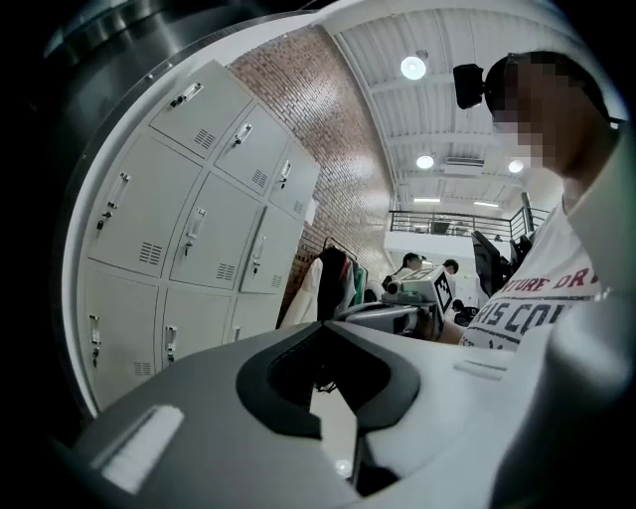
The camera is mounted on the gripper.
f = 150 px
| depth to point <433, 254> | 386.1 cm |
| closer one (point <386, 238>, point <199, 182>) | point <199, 182> |
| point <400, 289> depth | 21.5 cm |
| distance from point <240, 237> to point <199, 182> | 27.5 cm |
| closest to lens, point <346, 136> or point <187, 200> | point <187, 200> |
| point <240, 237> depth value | 60.6 cm |
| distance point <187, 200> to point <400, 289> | 66.5 cm |
